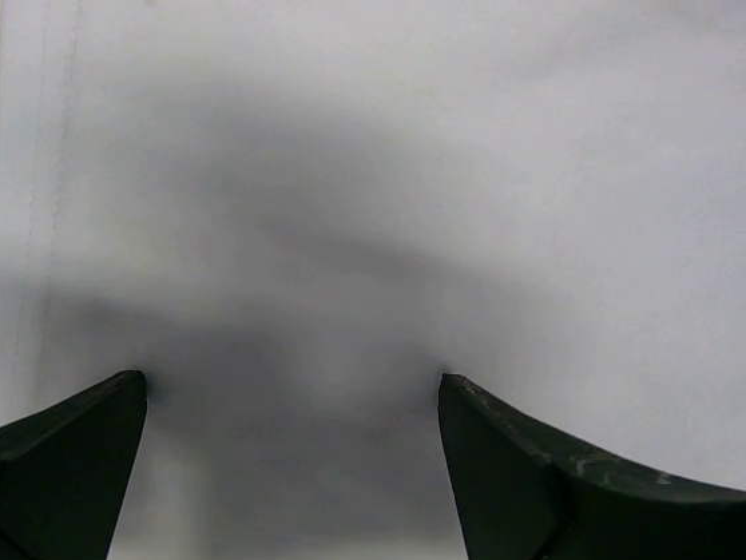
If the end effector travels 10 mm straight along where it's pointed, does it stop short of the white cloth at (296, 210)? Answer yes or no.
=> yes
How far do I shift left or right to line up with the white cloth at (296, 210)? Give it in mm. Just the number. Positive means right.
=> 2
